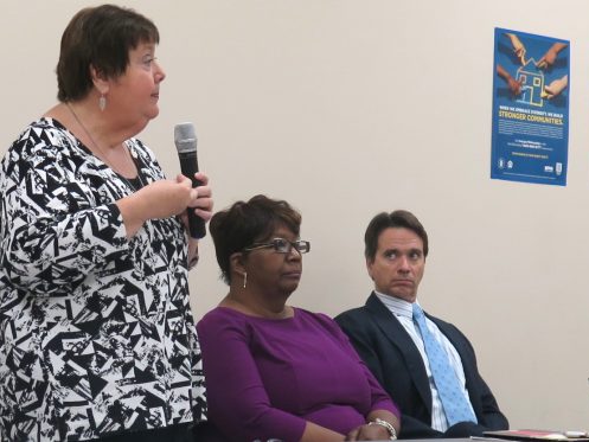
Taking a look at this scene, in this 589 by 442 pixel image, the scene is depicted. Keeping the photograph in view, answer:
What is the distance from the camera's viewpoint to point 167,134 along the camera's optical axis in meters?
3.96

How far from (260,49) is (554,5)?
147 cm

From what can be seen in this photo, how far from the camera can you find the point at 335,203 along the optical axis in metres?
4.44

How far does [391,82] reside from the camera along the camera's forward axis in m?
4.62

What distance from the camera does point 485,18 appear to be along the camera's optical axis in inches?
192

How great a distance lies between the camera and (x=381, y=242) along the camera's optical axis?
14.0 ft

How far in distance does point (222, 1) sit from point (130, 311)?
2.12 meters

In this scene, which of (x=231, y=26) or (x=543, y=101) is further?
(x=543, y=101)

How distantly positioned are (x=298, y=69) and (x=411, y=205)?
71 cm

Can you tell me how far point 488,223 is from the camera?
4882mm

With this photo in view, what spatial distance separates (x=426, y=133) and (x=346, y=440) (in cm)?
159

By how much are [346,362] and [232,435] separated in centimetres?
48

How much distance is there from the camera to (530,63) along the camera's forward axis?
5007 millimetres

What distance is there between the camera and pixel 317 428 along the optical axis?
11.4 ft

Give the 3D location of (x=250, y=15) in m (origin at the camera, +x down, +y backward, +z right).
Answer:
(-0.68, -4.21, -0.14)

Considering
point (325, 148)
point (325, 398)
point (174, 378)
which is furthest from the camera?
point (325, 148)

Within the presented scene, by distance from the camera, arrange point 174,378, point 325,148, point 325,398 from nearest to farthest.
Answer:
point 174,378
point 325,398
point 325,148

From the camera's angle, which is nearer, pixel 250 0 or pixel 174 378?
pixel 174 378

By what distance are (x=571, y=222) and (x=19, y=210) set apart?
3.37 metres

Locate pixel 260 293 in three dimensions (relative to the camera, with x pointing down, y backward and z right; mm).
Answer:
(212, -3746, -101)

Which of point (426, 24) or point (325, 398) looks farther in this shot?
point (426, 24)

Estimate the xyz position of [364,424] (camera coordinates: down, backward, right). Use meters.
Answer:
(0.57, -3.60, 0.20)

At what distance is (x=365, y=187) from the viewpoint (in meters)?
4.53
